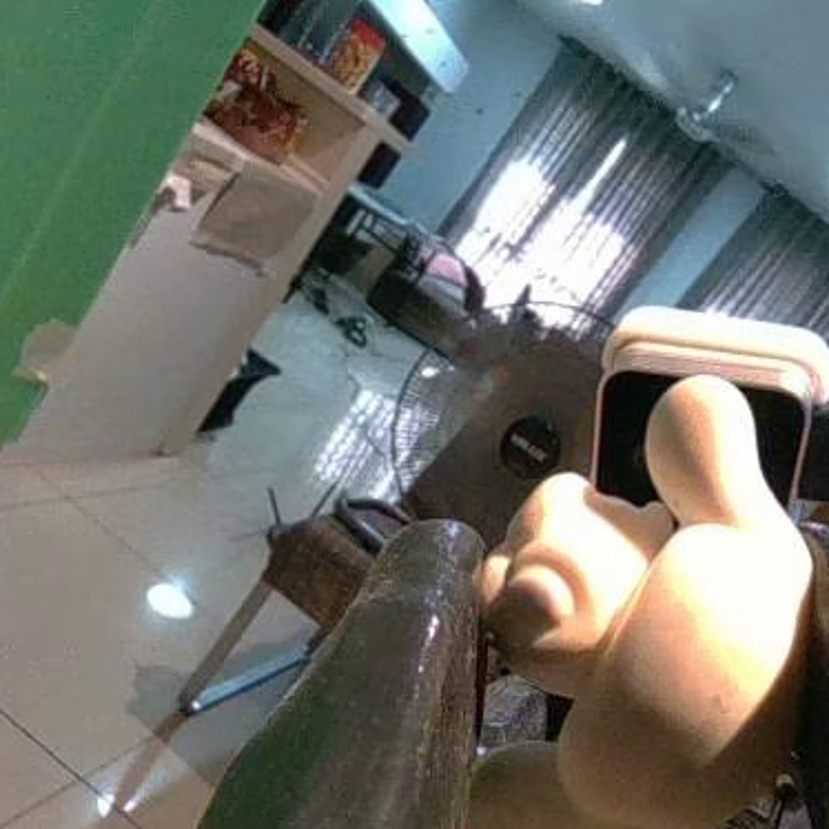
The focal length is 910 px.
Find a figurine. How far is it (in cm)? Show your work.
Position in the image: (650, 610)
Endpoints: (484, 611), (805, 630)
Apparent span = √((805 - 484)² + (630 - 611)²) = 322 px
Physical span ≈ 3.1 cm
Distance from the camera = focal length × physical span / apparent span = 910 × 3.1 / 322 = 8.8 cm
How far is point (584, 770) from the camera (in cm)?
8.9
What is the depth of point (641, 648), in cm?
8.4
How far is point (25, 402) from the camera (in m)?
0.574
